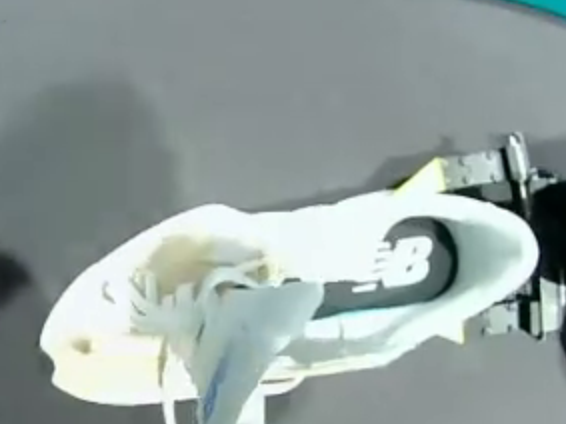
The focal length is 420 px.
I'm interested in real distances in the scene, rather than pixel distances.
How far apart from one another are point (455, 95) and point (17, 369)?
16.12 inches

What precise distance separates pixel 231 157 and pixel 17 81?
168 mm

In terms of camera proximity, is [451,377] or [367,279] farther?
[451,377]

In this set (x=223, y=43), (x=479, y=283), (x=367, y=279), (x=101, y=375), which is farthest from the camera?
(x=223, y=43)

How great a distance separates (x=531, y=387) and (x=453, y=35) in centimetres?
33.0

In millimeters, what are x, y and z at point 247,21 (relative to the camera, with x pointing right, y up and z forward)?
(-19, 147, 301)

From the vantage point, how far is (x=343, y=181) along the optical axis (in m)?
0.31

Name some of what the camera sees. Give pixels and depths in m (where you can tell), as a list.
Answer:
- tongue [235,375]
- shoe [355,275]: 0.256 m

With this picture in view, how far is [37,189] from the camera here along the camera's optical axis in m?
0.26

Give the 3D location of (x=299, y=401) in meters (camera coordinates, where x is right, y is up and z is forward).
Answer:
(0.016, -0.134, 0.285)

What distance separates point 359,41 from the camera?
1.051 feet

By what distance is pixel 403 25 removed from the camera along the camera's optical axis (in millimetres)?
333

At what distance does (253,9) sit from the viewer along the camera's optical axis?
0.30m

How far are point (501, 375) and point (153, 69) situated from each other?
1.249 ft

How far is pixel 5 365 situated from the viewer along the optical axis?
236 millimetres

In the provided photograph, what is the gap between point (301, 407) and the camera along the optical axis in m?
0.29

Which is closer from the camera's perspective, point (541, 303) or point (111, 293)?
point (111, 293)

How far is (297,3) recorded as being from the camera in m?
0.31
